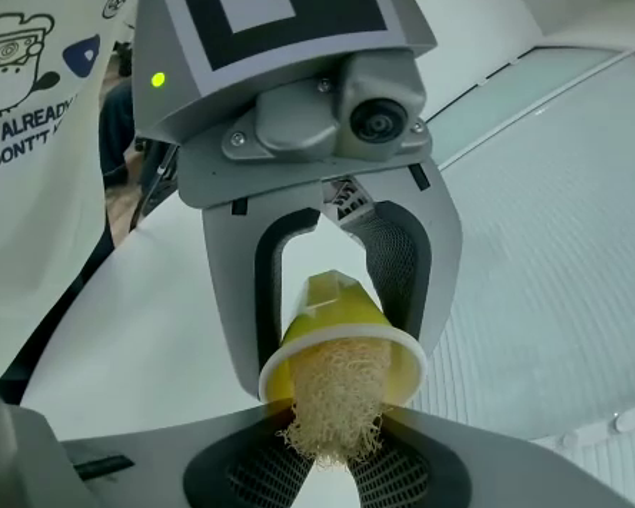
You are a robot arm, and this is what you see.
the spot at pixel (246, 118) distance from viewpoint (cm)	8.2
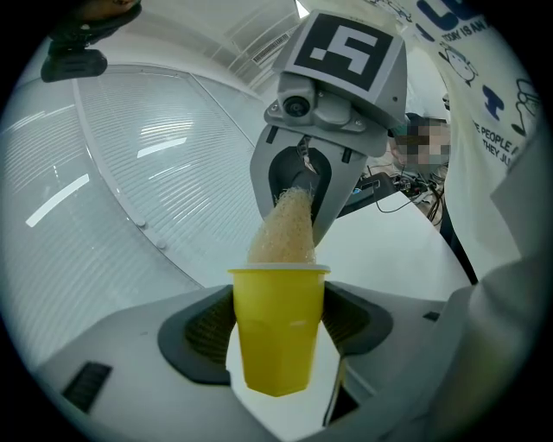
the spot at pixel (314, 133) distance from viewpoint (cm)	8.6
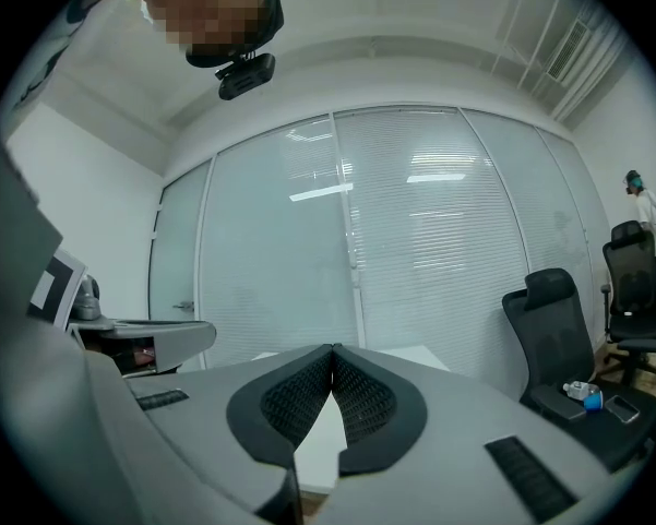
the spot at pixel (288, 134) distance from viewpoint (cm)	103.4
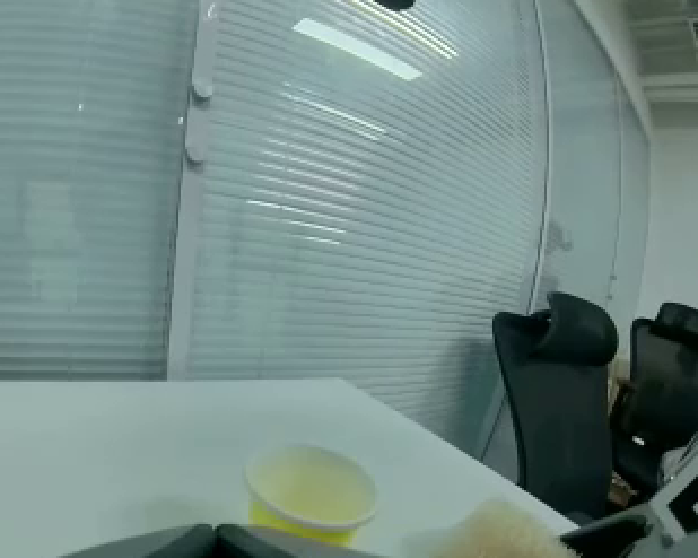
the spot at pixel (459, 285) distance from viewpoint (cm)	88.7
